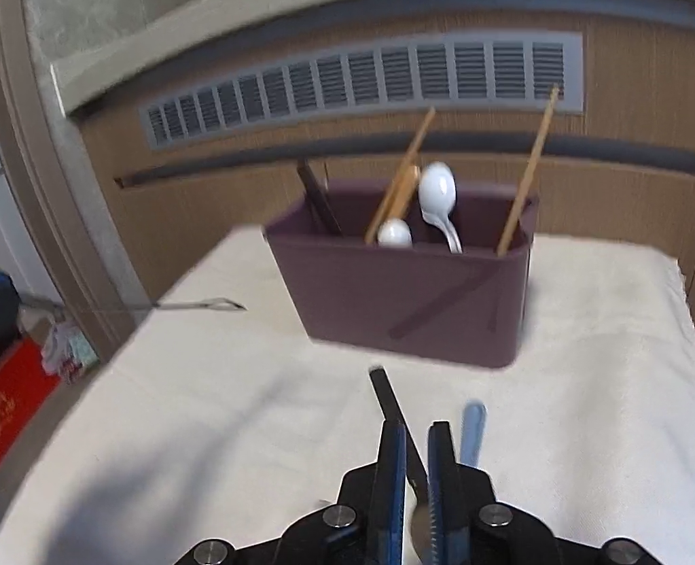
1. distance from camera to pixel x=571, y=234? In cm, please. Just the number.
40.3
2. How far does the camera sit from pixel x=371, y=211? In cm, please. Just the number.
33.5
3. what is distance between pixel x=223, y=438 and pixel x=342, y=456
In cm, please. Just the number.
9.7
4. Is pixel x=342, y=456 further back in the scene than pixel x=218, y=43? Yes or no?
no
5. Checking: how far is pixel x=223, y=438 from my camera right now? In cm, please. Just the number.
28.9
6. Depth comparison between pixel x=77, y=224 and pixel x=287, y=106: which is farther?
pixel x=77, y=224
